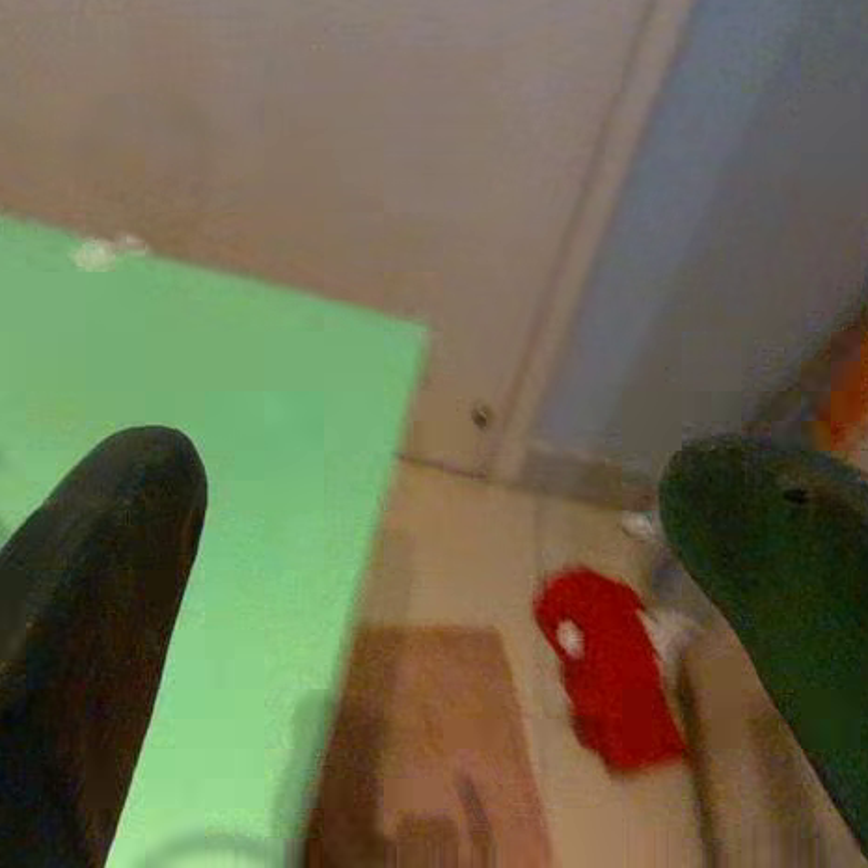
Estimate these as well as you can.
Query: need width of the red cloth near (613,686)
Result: 11.5cm
